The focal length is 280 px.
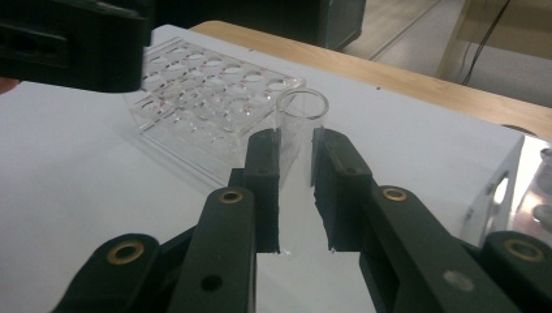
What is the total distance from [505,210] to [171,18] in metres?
1.368

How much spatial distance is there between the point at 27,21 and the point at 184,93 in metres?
0.148

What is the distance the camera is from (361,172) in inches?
2.90

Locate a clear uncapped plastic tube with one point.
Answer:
(298,133)

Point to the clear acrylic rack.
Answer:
(207,98)

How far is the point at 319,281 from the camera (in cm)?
18.3

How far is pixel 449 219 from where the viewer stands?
0.696 ft

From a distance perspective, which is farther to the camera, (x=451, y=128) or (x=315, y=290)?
(x=451, y=128)

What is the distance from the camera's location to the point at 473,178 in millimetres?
239

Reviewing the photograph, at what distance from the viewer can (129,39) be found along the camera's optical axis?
84 mm

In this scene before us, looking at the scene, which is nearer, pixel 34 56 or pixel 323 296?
pixel 34 56

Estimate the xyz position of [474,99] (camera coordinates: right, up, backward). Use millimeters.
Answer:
(252, 71, -356)

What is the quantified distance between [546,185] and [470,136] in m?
0.150

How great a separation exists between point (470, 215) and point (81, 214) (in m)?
0.296

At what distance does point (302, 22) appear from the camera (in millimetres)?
1396

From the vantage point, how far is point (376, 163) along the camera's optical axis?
0.256 meters

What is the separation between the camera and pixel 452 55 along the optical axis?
1.335 metres

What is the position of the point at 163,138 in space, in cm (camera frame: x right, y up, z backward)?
(-11.4, 1.8, -28.8)

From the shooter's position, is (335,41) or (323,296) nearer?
(323,296)
